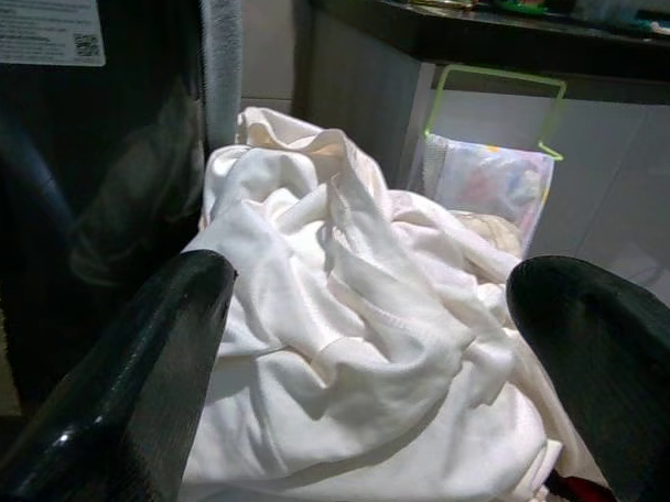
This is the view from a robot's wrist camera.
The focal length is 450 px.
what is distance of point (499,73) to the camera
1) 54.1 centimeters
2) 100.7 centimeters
1
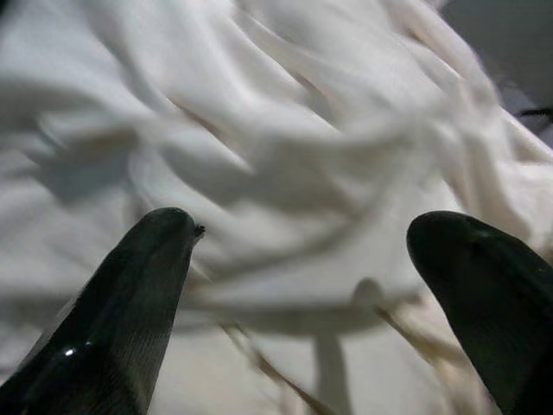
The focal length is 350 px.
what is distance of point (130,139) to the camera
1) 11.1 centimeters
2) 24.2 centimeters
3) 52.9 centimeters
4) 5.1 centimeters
1
